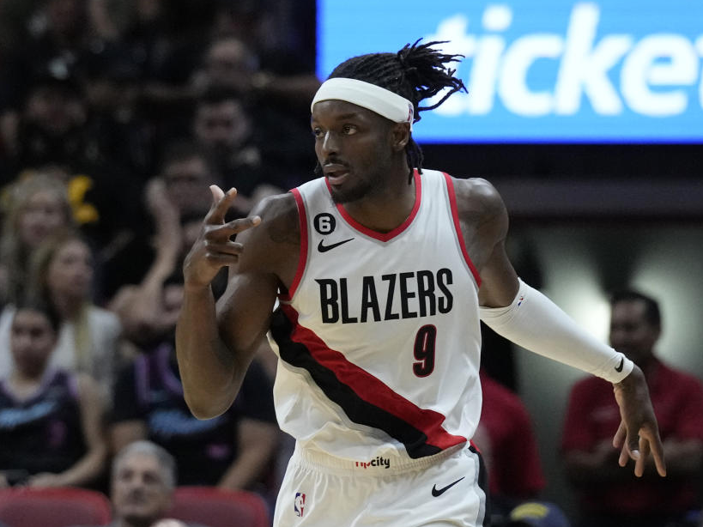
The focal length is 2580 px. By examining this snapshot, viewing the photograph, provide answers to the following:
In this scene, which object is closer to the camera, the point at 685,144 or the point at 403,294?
the point at 403,294

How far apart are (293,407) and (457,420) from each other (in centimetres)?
45

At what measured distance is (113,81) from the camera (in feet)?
56.1

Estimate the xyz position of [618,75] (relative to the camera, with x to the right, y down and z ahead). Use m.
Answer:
(1.62, -1.14, 15.64)

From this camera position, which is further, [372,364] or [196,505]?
[196,505]

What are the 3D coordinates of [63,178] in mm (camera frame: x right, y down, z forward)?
(-1762, -517, 15755)

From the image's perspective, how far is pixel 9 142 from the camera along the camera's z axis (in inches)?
677

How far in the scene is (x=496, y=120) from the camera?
51.8 feet

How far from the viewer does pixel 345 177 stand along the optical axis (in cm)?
682

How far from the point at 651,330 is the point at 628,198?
284 centimetres

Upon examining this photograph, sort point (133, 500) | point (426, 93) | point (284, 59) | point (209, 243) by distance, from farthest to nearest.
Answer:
point (284, 59) > point (133, 500) > point (426, 93) > point (209, 243)

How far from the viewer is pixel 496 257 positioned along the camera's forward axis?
7485 mm

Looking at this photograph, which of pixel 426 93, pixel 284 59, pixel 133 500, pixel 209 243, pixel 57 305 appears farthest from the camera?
pixel 284 59

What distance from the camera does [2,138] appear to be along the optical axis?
18.0 m

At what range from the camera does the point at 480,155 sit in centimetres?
1579

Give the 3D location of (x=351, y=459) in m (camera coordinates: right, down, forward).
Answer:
(0.00, 0.52, 6.88)

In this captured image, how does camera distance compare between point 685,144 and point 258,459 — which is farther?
point 685,144

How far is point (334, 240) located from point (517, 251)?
9236mm

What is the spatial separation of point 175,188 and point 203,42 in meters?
2.56

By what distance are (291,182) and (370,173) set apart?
864 cm

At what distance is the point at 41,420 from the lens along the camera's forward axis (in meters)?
13.2

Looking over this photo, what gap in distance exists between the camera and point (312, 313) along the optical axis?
22.5 ft

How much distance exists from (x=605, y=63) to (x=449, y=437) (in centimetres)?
893
